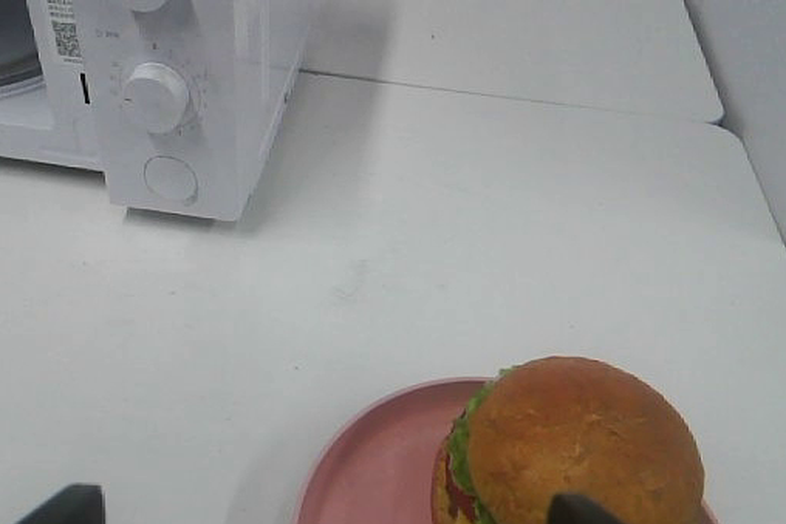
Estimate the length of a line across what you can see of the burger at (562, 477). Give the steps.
True size ≈ 11.6 cm
Endpoints: (433, 522), (691, 433)
Size in pixels = √((691 − 433)² + (522 − 433)²) = 273 px
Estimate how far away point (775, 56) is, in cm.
61.8
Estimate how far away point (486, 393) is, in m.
0.332
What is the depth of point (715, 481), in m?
0.420
